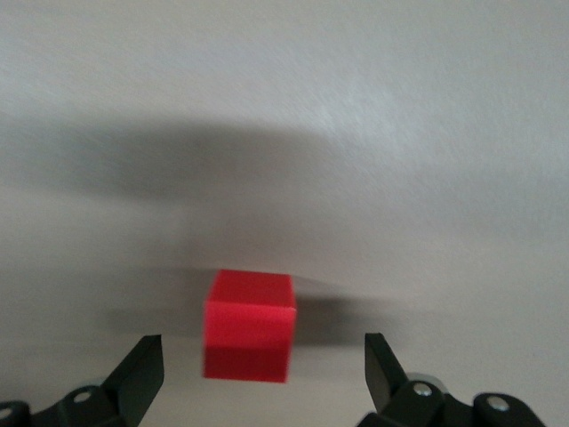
Q: distance between pixel (x=143, y=412) and the red cube at (x=248, y=325)? Tell me briefly.

Just about 2.0 inches.

Could you work out the distance between pixel (x=369, y=24) and pixel (x=84, y=307)? Answer in a sentence.

It comes to 6.9 inches.

Depth-wise, pixel (x=326, y=242) or pixel (x=182, y=41): which comes first? Answer in a sentence.

Pixel (x=182, y=41) is in front.

Would the red cube at (x=248, y=325) be more than 10 inches from the camera in this shot?

No.

Taking depth into account, what's the distance between pixel (x=1, y=205) and pixel (x=72, y=353)? Answer in a sentence.

It comes to 3.0 inches.

For pixel (x=143, y=412) and pixel (x=72, y=353), whose distance to the camera is larger? Tell me briefly.

Looks like pixel (x=72, y=353).

Please tell me whether pixel (x=84, y=307) or pixel (x=369, y=24) is farther from the camera. Answer in a sentence.

Pixel (x=84, y=307) is further away.

What's the depth of pixel (x=1, y=205) in this frame? Tell me briefly.

5.8 inches.

